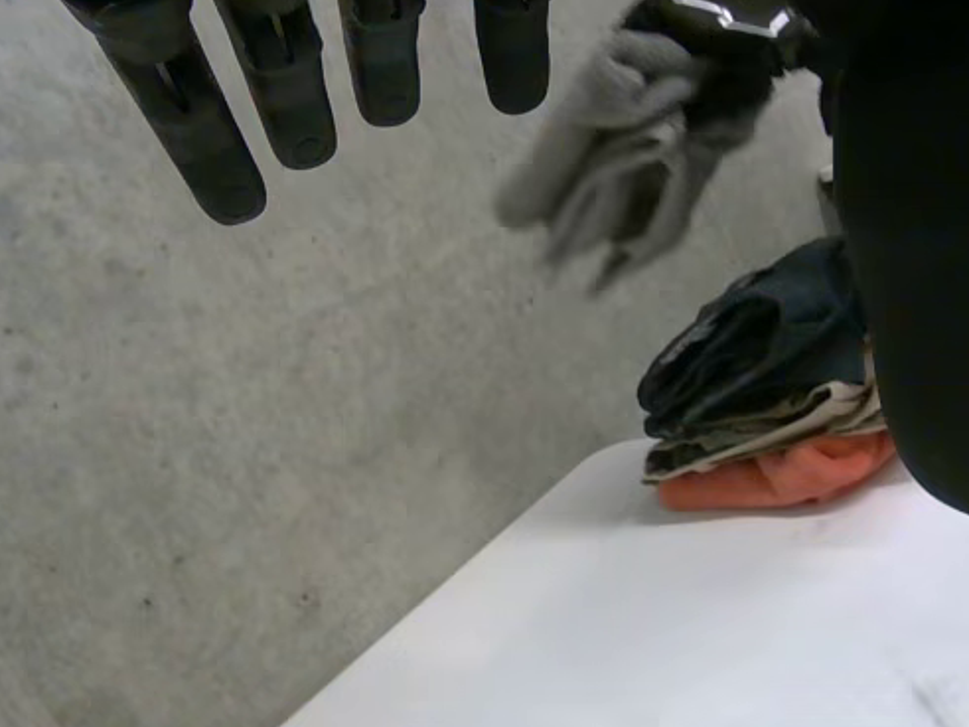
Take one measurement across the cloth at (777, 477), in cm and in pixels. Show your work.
Physical span ≈ 4.6 cm
Edges: (771, 452), (786, 507)
Span in the image = √((786 − 771)² + (507 − 452)²) = 57 px
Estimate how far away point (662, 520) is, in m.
0.70
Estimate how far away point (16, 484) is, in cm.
55.3
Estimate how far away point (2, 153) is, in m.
0.58
